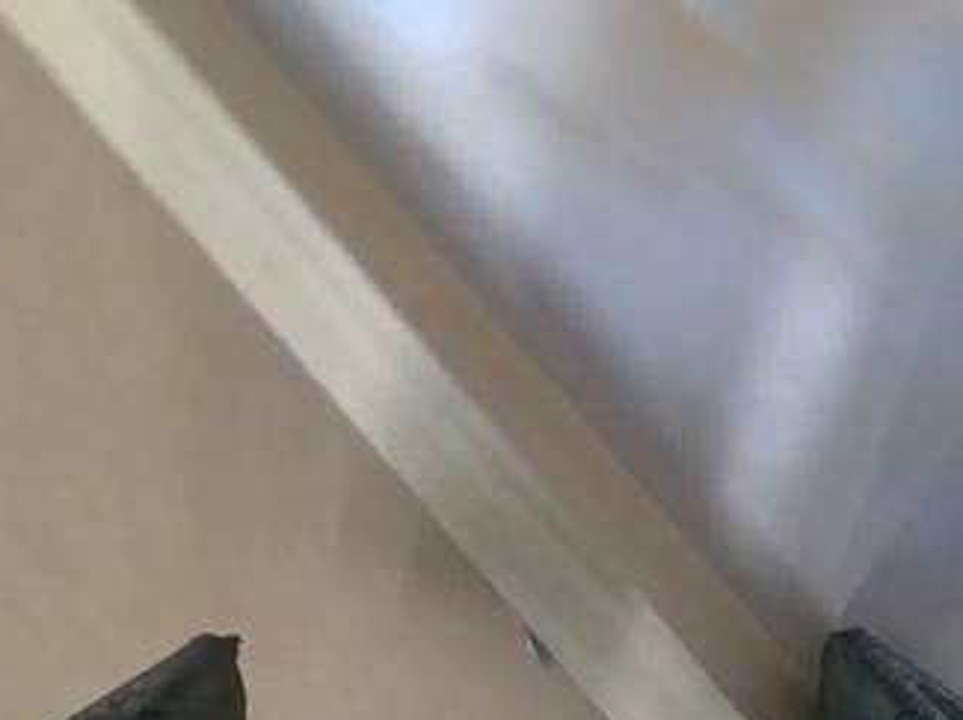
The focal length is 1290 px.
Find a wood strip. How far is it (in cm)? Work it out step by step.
Location: (594, 591)
Endpoints: (318, 382), (446, 271)
Apparent span = √((446 - 318)² + (382 - 271)²) = 169 px
True span ≈ 1.9 cm
Depth = focal length · true span / apparent span = 1290 · 1.9 / 169 = 14.5 cm
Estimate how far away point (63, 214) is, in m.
0.17
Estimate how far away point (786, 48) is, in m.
0.12
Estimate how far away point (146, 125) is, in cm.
14.1
